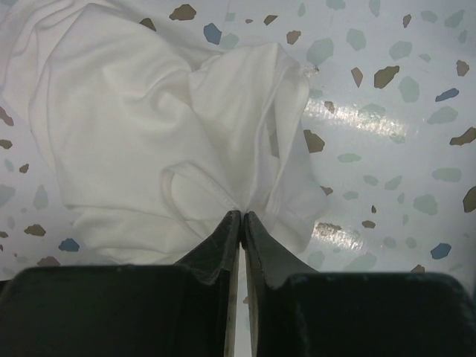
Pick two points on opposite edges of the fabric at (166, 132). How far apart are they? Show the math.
True size: about 19.5 cm
Edges: (32, 132), (302, 132)
Size in pixels = 302 - 32 = 270 px
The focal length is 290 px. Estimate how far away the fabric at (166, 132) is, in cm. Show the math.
Depth = focal length * true size / size in pixels = 290 * 19.5 / 270 = 20.9 cm
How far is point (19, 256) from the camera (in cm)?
25.6
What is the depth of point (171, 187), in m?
0.197
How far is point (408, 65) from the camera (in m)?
0.206
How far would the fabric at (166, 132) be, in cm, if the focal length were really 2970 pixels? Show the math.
Depth = focal length * true size / size in pixels = 2970 * 19.5 / 270 = 214.5 cm
